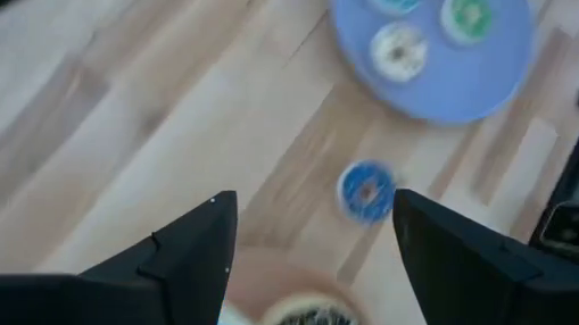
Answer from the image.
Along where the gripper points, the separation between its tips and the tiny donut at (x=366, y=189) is 16 cm.
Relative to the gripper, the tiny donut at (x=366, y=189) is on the right.
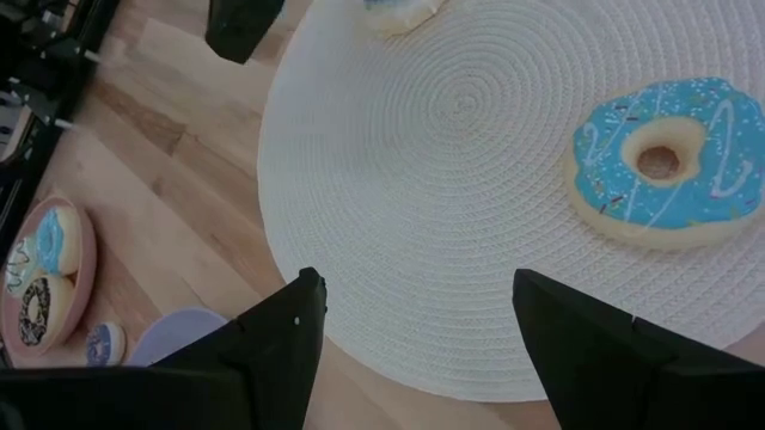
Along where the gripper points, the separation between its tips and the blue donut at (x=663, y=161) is 9 cm.
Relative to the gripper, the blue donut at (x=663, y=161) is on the right.
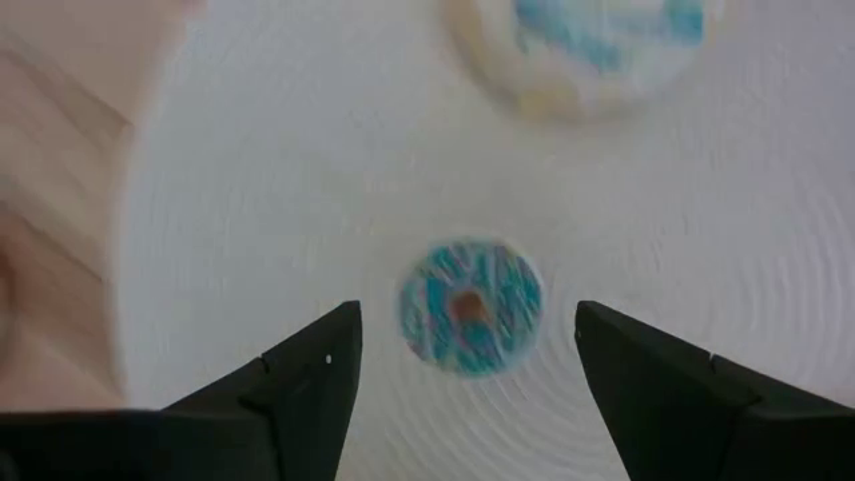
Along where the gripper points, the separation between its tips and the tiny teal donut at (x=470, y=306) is 4 cm.
